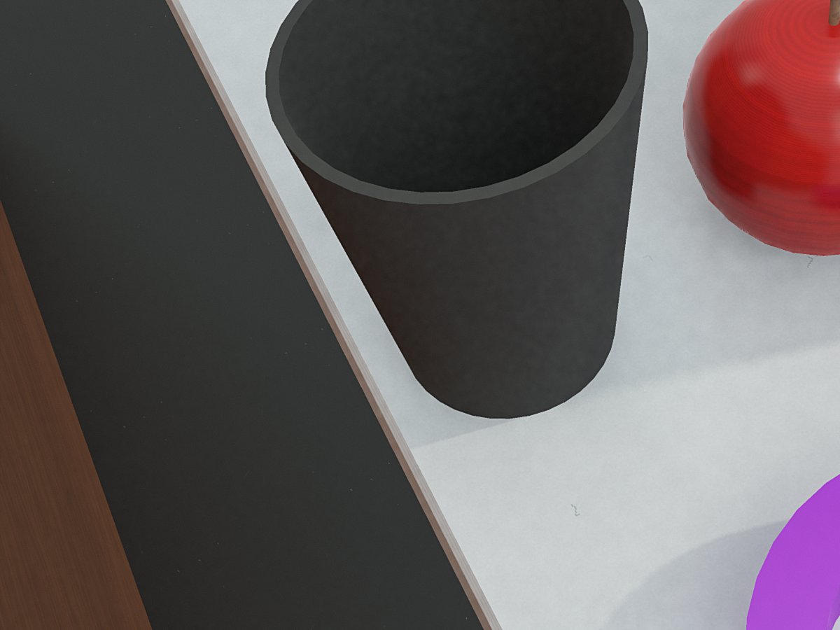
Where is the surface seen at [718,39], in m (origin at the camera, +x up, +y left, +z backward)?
(0.068, -0.074, -0.371)

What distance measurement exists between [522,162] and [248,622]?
3.293ft

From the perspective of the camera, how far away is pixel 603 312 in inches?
14.22

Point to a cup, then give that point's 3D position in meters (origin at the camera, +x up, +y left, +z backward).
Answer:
[465, 118], at (0.049, -0.012, -0.378)

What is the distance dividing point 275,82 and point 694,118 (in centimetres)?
11.3

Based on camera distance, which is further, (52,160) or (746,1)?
(52,160)

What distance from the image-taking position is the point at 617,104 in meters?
0.300

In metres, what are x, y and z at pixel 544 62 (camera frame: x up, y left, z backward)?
(0.060, -0.030, -0.358)

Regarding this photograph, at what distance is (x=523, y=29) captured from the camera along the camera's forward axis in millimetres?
354

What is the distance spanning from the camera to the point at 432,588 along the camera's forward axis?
131.5 cm

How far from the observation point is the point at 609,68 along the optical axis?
338mm

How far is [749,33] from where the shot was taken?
36.3cm

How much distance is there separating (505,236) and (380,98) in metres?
0.072

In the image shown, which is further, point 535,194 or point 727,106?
point 727,106

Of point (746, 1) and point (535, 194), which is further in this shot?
point (746, 1)

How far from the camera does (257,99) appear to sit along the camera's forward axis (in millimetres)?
463

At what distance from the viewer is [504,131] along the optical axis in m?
0.381

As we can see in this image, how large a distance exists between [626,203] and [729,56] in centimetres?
5.6
